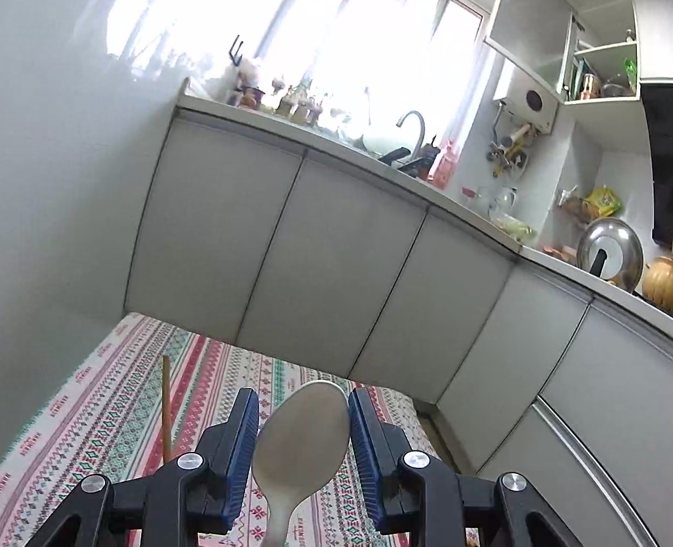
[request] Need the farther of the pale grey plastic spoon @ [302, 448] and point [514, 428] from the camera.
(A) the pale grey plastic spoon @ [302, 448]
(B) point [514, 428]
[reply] B
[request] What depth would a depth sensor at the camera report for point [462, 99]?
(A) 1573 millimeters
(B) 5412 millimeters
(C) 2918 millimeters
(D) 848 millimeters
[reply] A
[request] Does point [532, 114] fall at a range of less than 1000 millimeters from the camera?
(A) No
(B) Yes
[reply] A
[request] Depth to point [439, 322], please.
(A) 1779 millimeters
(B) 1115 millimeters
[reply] B
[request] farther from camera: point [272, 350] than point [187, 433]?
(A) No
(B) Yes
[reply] B
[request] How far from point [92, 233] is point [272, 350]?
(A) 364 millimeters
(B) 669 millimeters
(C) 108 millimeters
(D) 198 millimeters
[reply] B
